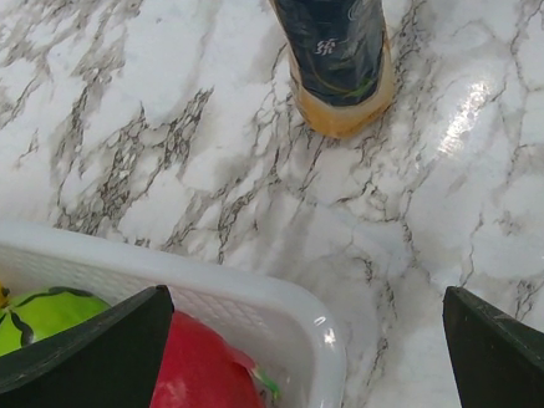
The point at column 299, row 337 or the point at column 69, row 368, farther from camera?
point at column 299, row 337
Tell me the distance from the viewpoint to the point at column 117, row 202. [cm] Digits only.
37.5
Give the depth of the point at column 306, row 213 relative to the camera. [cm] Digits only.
33.4
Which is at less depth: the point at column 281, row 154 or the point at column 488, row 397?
point at column 488, row 397
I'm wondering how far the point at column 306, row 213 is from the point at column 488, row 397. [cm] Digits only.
23.5
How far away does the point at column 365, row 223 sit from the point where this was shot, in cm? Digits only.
32.1
